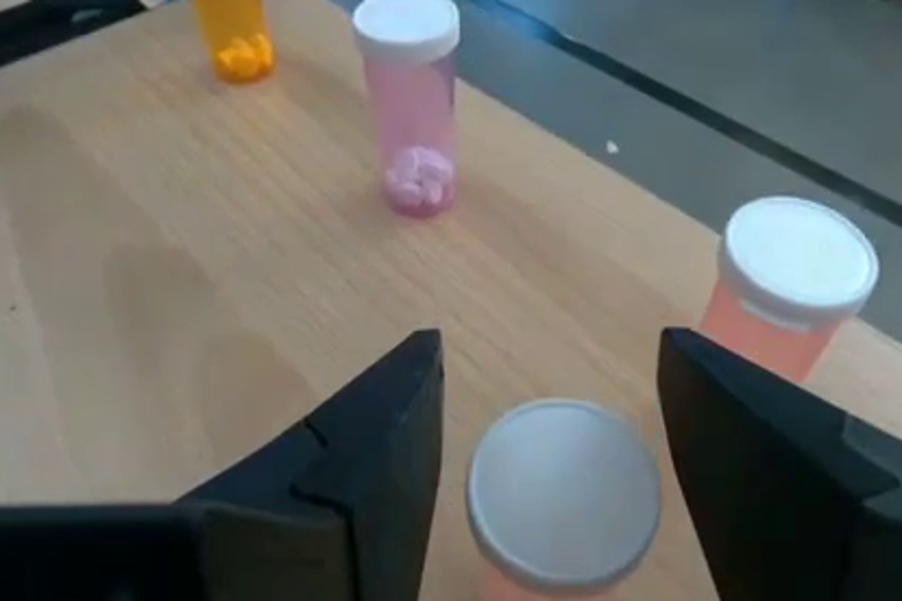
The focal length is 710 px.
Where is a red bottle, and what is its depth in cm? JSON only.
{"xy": [563, 510], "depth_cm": 9.2}
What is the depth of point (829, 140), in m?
1.772
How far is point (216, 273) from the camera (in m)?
0.198
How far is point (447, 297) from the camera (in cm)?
19.3
